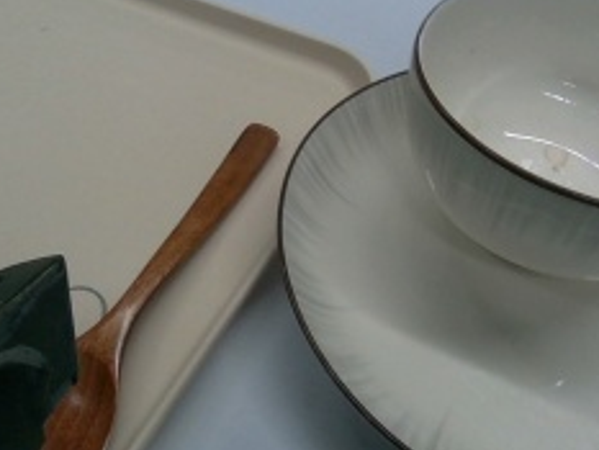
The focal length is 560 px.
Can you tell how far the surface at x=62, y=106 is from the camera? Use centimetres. 25.8 cm.
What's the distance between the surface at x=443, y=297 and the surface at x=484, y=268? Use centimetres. 2.1 cm.
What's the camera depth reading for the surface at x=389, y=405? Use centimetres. 16.4 cm.
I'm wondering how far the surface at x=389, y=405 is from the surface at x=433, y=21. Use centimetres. 12.3 cm.
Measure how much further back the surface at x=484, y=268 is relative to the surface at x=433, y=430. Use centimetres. 4.2 cm.
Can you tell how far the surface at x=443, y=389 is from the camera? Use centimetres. 17.5 cm.
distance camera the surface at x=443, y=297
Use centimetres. 19.6 cm.
